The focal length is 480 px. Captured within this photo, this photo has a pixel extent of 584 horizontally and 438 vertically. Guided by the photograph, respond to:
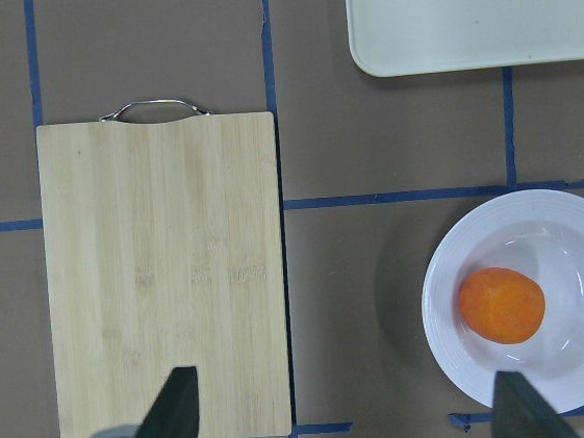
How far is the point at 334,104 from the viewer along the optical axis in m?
0.501

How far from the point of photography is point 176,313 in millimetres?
501

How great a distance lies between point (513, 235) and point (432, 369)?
0.163 meters

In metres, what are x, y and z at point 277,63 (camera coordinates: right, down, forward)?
(-0.015, -0.160, 0.500)

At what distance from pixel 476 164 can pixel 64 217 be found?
430 millimetres

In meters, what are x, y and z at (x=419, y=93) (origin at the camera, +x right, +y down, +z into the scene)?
(0.130, -0.129, 0.498)

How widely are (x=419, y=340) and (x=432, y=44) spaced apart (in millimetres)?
307

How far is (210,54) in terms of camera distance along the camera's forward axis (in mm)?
501

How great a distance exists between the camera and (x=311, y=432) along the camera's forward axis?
0.514 meters

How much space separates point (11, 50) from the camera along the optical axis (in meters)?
0.505

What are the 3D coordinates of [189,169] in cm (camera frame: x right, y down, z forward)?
(-10.5, -5.1, 49.6)

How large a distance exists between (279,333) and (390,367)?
12.4cm

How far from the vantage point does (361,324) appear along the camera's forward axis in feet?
1.670

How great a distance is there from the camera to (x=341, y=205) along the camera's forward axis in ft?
1.656

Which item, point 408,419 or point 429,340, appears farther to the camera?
point 408,419

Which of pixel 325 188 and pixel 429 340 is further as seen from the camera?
pixel 325 188

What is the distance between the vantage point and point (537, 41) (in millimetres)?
492

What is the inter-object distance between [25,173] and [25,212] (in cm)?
4.2

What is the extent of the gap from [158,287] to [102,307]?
63 mm

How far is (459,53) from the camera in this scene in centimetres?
49.4
